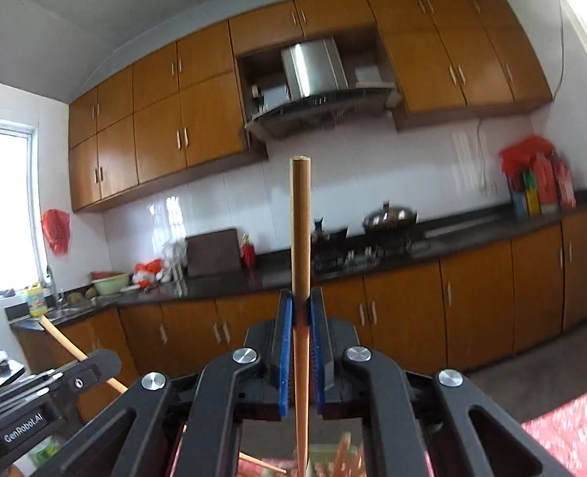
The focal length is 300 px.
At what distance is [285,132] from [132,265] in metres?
1.675

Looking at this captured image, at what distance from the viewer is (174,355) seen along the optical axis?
159.1 centimetres

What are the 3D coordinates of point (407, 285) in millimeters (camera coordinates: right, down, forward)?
(536, 229, 1318)

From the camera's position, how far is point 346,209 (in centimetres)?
190.1

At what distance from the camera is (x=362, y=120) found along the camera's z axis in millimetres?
1835

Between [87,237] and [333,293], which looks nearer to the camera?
[333,293]

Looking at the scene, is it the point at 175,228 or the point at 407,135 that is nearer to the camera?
the point at 407,135

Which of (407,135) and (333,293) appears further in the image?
(407,135)

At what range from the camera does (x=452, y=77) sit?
4.441 feet

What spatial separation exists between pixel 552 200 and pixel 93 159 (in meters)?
3.200

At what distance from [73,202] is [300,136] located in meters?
1.904

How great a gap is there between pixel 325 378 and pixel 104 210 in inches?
107.56

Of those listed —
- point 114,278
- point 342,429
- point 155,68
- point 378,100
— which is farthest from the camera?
point 114,278

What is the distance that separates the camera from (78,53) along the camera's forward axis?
154.1 centimetres

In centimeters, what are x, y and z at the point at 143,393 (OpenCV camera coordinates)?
(-4.0, 4.2, 6.5)

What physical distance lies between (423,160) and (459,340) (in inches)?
45.58

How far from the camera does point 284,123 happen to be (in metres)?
1.649

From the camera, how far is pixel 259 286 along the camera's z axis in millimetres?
1457

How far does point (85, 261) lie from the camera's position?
2.007m

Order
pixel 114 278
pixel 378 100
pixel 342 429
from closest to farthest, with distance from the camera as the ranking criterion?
1. pixel 342 429
2. pixel 378 100
3. pixel 114 278

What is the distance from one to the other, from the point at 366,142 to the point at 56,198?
2.381 meters

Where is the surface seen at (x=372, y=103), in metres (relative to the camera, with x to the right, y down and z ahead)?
(0.452, -0.773, 1.534)

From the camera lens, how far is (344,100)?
1428 mm
